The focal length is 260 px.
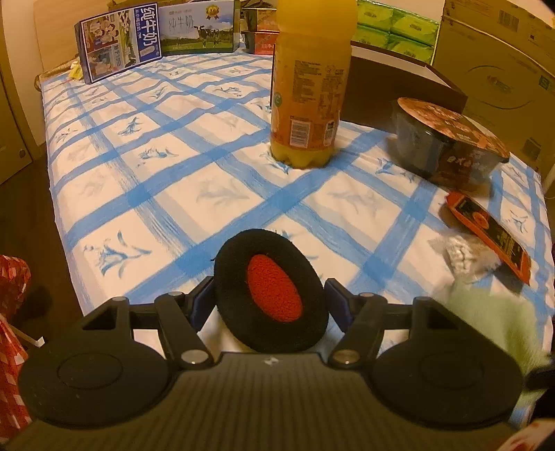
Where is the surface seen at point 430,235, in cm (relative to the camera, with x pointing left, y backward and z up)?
(-17.9, -25.1, -1.8)

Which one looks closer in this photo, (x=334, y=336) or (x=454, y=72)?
(x=334, y=336)

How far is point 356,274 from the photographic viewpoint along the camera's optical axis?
0.216 metres

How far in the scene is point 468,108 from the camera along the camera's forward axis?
49.9 centimetres

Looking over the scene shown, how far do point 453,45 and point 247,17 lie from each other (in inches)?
25.29

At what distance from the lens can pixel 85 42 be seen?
48.3 cm

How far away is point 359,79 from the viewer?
0.351 m

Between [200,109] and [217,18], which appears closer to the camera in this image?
[200,109]

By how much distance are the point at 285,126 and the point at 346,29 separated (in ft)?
0.443

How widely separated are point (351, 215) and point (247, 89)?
372 mm

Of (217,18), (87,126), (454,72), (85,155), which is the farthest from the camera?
(217,18)

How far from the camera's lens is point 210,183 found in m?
0.283

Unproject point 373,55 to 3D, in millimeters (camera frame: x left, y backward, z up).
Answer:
(-247, -499, 395)

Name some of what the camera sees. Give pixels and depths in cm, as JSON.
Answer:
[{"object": "orange juice bottle", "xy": [309, 97], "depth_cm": 25.2}, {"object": "dark box", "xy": [392, 83], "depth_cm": 33.9}, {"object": "flat orange-and-black packet", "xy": [489, 236], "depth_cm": 23.2}, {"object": "dark noodle bowl", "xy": [447, 142], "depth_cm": 24.9}, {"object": "blue-checked bedcover", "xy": [194, 167], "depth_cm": 30.1}]

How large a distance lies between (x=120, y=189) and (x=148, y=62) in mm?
709

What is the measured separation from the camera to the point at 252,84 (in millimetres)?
508

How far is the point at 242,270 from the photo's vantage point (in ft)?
0.506

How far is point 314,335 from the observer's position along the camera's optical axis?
5.13 inches
